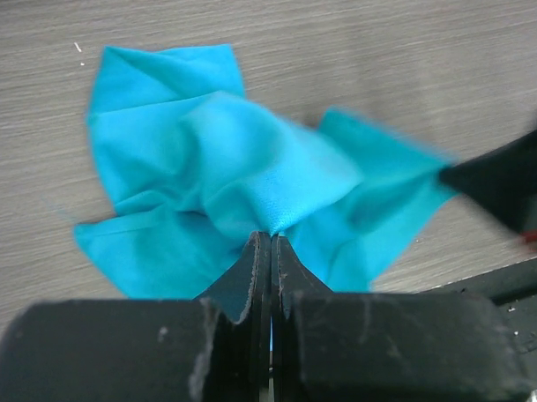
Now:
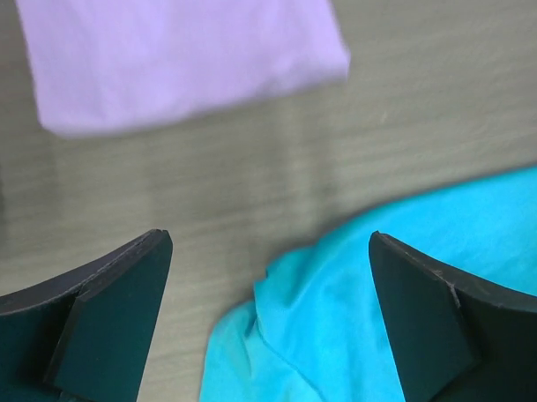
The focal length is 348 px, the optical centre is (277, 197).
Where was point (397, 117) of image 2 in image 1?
out of view
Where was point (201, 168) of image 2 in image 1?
out of view
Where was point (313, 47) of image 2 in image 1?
out of view
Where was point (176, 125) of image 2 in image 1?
out of view
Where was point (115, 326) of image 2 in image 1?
on the gripper
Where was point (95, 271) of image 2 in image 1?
on the gripper
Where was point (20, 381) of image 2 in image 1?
on the gripper
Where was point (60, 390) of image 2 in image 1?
on the gripper
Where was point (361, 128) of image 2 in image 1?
out of view
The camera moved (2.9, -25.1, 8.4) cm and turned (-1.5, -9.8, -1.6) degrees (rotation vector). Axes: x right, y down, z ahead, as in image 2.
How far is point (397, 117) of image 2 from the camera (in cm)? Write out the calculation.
Same point in image 1: out of view, so can't triangulate
Depth ~ 28.1 cm
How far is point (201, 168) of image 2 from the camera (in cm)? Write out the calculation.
Same point in image 1: out of view, so can't triangulate
Depth ~ 28.2 cm
